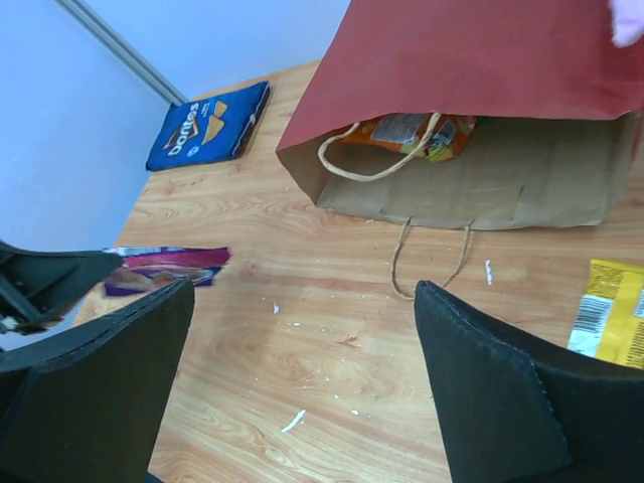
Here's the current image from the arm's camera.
Quick one: in the image, is the orange snack packet seen at <396, 133> right of the yellow packet seen at <607, 332> or left of it?
[A] left
[B] right
Answer: [A]
Along the camera's depth axis, is the yellow packet seen at <607, 332> farther or closer than the orange snack packet seen at <396, 133>?
[A] farther
[B] closer
Answer: [B]
To get to the orange snack packet seen at <396, 133>, what vertical direction in the photo does the yellow packet seen at <607, 332> need to move in?
[A] up
[B] down
Answer: [A]
